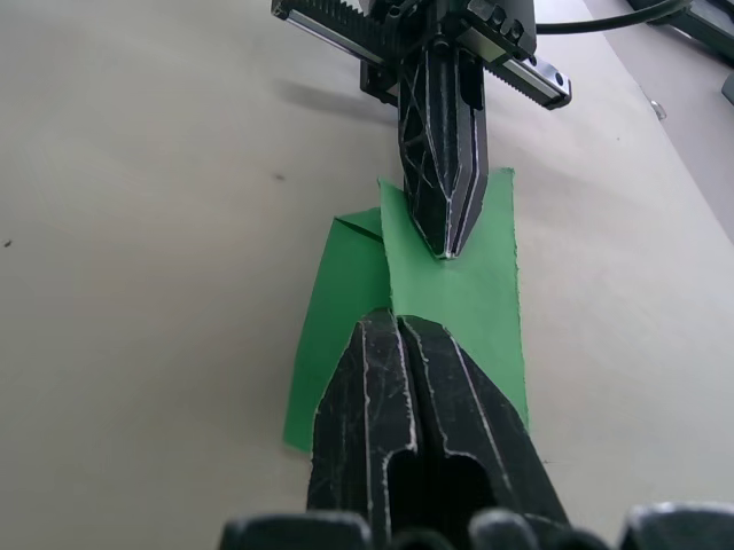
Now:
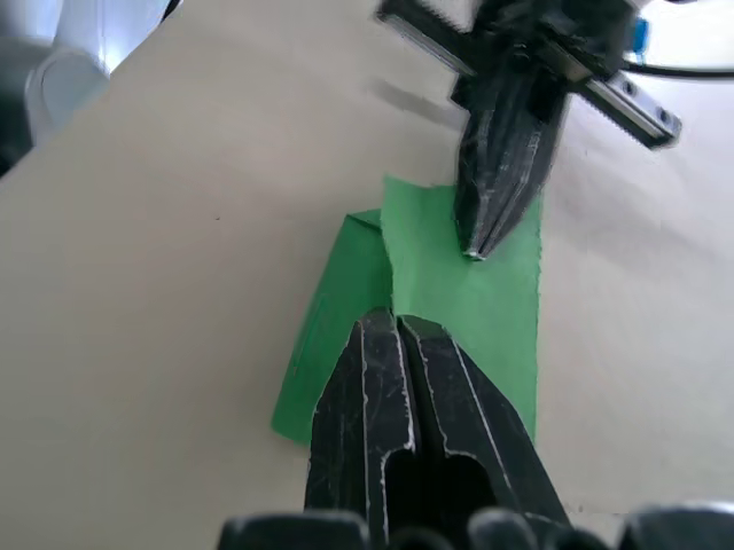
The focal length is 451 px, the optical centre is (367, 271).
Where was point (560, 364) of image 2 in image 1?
[541, 351]
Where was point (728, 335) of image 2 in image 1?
[654, 275]
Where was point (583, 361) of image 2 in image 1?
[558, 341]
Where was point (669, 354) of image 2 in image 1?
[618, 310]
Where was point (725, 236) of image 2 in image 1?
[627, 182]
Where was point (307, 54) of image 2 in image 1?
[202, 64]
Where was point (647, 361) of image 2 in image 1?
[605, 322]
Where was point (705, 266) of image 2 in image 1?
[621, 215]
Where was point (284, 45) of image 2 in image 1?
[172, 56]
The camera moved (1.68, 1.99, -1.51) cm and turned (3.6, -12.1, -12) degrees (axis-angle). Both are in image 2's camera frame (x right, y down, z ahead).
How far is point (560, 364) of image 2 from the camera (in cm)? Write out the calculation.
Match in image 1: (541, 351)
Lens distortion: small
Without the rotation = (541, 351) rotated by (-3.6, 12.1, 12) degrees = (638, 441)
Shift in x = 638 - 560 = 78 px
Pixels from centre = 638 - 367 = 271 px
Depth = (focal length × move right - pixels from centre × move ahead) / shift = (451 × 1.68 - 271 × (-1.51)) / 78 = (757.68 - (-409.21)) / 78 = 1166.89 / 78 = 15.0 cm
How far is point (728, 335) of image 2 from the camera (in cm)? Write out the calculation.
Match in image 1: (654, 275)
Lens distortion: too large to triangulate
Depth by eye ≈ 19.6 cm
